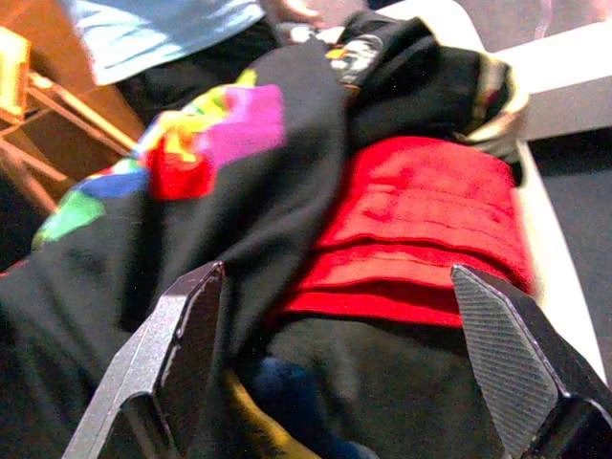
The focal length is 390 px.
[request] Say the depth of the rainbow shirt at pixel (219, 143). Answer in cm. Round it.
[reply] ~16 centimeters.
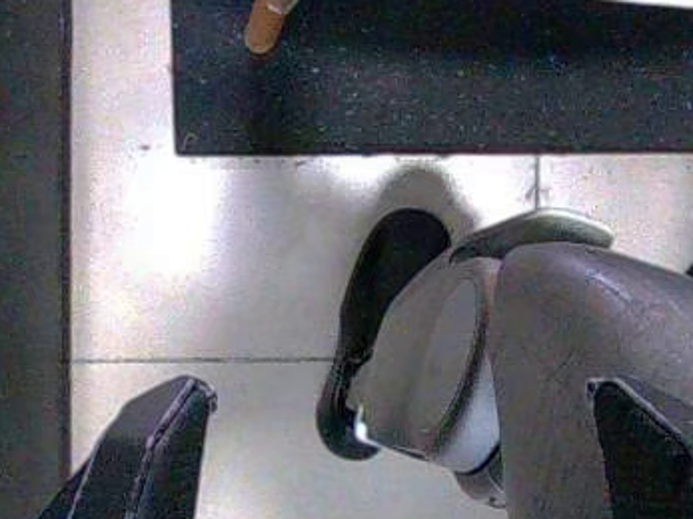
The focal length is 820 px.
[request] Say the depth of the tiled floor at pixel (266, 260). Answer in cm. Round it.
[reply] ~62 centimeters.
